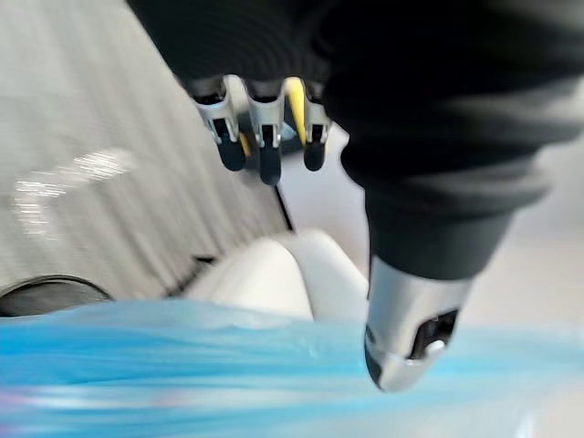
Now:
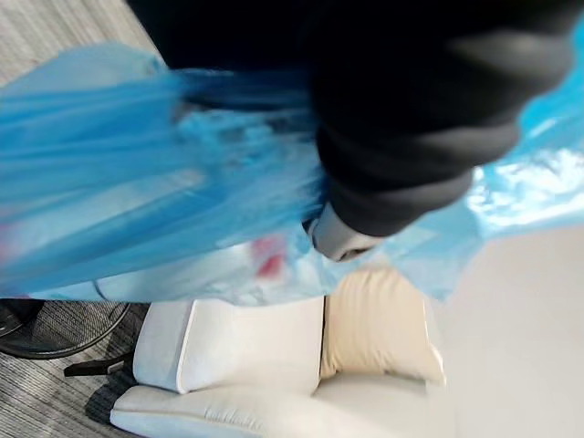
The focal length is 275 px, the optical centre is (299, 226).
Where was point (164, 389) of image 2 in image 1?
out of view
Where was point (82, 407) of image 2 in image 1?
out of view
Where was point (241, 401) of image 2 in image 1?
out of view
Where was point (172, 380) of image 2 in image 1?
out of view
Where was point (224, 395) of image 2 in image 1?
out of view
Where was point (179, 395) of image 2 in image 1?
out of view
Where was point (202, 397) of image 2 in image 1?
out of view
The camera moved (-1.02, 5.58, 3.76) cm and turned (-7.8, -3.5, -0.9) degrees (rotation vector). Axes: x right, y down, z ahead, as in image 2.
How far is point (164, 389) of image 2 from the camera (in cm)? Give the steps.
In image 1: out of view, so can't triangulate
Estimated depth ≈ 49.1 cm
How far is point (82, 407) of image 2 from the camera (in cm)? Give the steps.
In image 1: out of view, so can't triangulate
Estimated depth ≈ 68.6 cm
